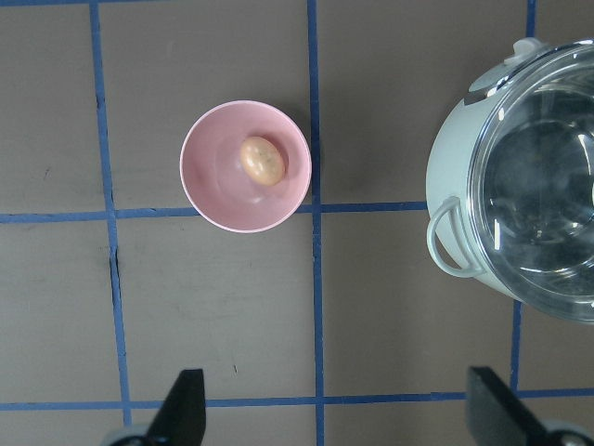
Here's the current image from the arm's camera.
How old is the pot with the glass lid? I can't tell the pot's age from a photo.
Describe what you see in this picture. A pink bowl holding a small, oval, orange-tan object sits on a grayish-brown surface marked with blue lines, with a white pot with a clear lid on the right and dark gripper fingers at the bottom edge.
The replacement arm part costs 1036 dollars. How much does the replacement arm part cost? It costs 1036 dollars.
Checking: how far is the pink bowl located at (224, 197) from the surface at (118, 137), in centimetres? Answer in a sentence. Going straight from the pink bowl located at (224, 197) to the surface at (118, 137) covers 14.1cm.
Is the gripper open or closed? The gripper is open.
